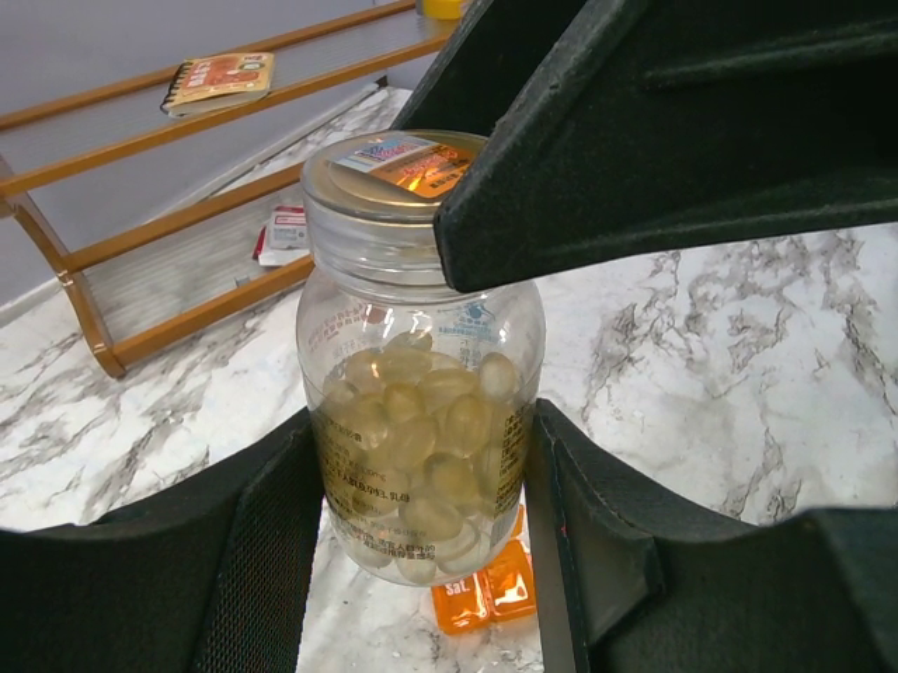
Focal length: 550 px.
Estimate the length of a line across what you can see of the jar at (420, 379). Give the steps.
Physical size ≈ 9.6 cm
Endpoints: (420, 131), (420, 585)
Size in the image = 585 − 131 = 454 px
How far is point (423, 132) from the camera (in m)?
0.105
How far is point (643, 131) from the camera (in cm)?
7.2
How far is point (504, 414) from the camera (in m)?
0.104
